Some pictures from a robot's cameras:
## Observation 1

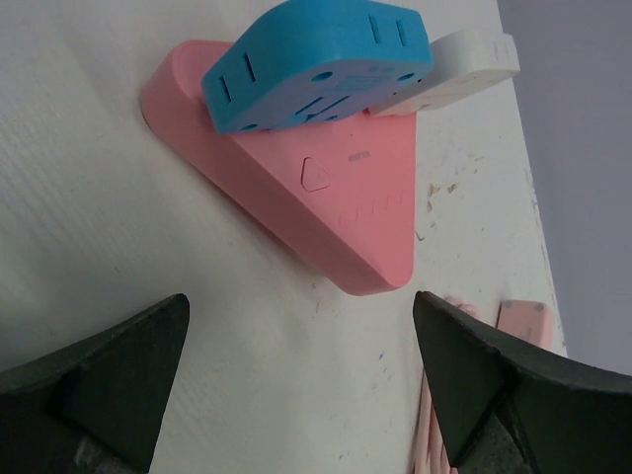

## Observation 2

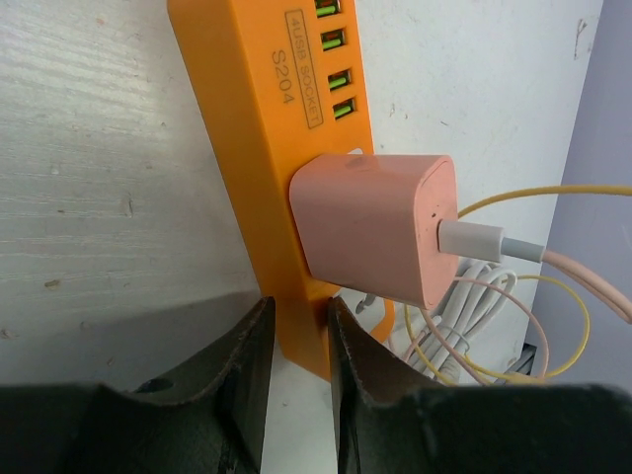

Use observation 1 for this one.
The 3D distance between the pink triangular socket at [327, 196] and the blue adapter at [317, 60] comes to 7.1 centimeters.
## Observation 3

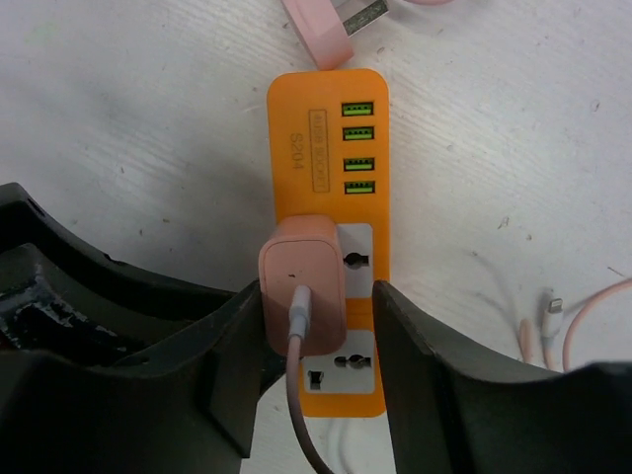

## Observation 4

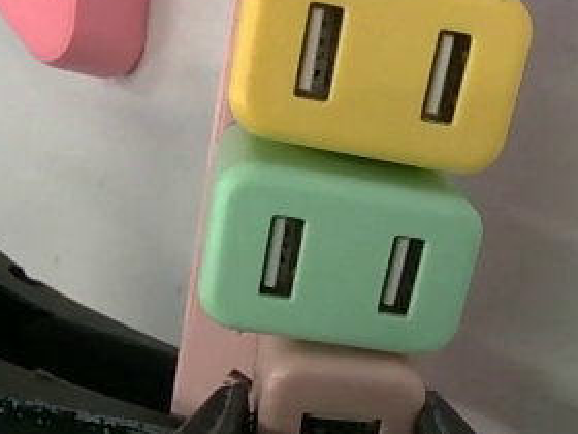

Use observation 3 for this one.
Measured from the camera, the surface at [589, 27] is 16.7 centimeters away.
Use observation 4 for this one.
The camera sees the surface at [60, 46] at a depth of 27.2 centimeters.
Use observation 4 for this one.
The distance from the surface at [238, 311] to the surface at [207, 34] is 16.3 centimeters.
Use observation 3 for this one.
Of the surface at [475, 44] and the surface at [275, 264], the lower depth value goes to the surface at [275, 264].
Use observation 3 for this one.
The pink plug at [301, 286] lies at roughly 12.7 centimeters from the camera.
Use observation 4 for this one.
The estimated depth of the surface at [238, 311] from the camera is 11.9 centimeters.
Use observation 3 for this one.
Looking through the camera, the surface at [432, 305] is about 20.4 centimeters away.
